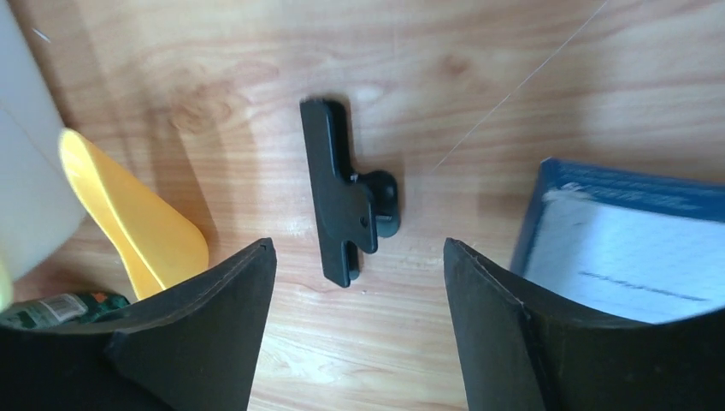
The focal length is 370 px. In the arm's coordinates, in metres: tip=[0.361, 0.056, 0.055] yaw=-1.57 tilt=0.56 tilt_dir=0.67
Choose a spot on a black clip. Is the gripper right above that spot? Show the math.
Black clip: at (353, 197)
Spot straight below the gripper: (364, 222)
Error right in the picture ~ -0.007 m
Error up in the picture ~ 0.010 m
Picture right, in the arm's axes = (cos(yaw), sin(yaw)) = (cos(-1.57), sin(-1.57)) = (0.001, -1.000)
Picture up, in the arm's axes = (-sin(yaw), cos(yaw)) = (1.000, 0.001)
Move = error right * picture right + error up * picture up = -0.007 * (0.001, -1.000) + 0.010 * (1.000, 0.001) = (0.010, 0.007) m
Target = tip + move = (0.361, 0.056) + (0.010, 0.007) = (0.371, 0.063) m
Length of the move = sqrt(0.010**2 + 0.007**2) = 0.012 m
Lined up (within 0.02 m)? 0.012 < 0.02, so yes
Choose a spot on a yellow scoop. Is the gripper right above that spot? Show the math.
Yellow scoop: at (159, 243)
Spot straight below the gripper: (364, 222)
Error right in the picture ~ -0.105 m
Error up in the picture ~ -0.020 m
Picture right, in the arm's axes = (cos(yaw), sin(yaw)) = (cos(-1.57), sin(-1.57)) = (0.001, -1.000)
Picture up, in the arm's axes = (-sin(yaw), cos(yaw)) = (1.000, 0.001)
Move = error right * picture right + error up * picture up = -0.105 * (0.001, -1.000) + (-0.020) * (1.000, 0.001) = (-0.020, 0.105) m
Target = tip + move = (0.361, 0.056) + (-0.020, 0.105) = (0.341, 0.161) m
Length of the move = sqrt((-0.020)**2 + 0.105**2) = 0.107 m
Lined up (within 0.02 m)? 0.107 >= 0.02, so no
